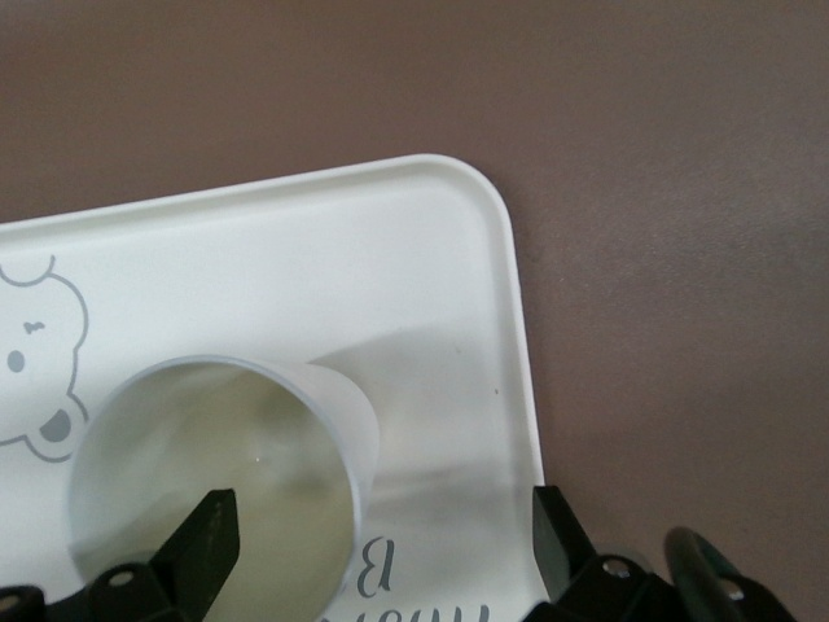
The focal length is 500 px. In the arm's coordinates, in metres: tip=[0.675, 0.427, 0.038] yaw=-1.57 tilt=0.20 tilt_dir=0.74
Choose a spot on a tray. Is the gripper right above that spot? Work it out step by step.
Tray: at (428, 259)
Going straight down, the gripper lands at: (401, 466)
Gap right in the picture ~ 0.012 m
Gap up in the picture ~ 0.082 m
Picture right, in the arm's axes = (cos(yaw), sin(yaw)) = (cos(-1.57), sin(-1.57)) = (0.001, -1.000)
Picture up, in the arm's axes = (-sin(yaw), cos(yaw)) = (1.000, 0.001)
Move = gap right * picture right + gap up * picture up = 0.012 * (0.001, -1.000) + 0.082 * (1.000, 0.001) = (0.082, -0.012) m
New position = tip + move = (0.675, 0.427) + (0.082, -0.012) = (0.757, 0.415) m
Distance to move = sqrt(0.082**2 + (-0.012)**2) = 0.083 m
Lined up (within 0.02 m)? 0.083 >= 0.02, so no
